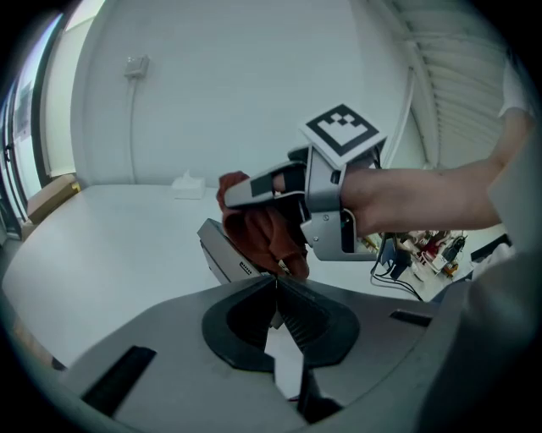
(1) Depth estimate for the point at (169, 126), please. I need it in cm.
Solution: approx. 35.5 centimeters
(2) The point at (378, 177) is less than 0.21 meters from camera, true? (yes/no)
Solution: yes
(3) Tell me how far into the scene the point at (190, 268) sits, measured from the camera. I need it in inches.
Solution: approx. 8.5 inches
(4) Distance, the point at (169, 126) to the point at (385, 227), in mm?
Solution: approx. 679 millimeters
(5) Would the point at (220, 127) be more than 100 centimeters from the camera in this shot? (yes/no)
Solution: no
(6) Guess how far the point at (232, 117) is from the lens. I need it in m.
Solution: approx. 0.428 meters
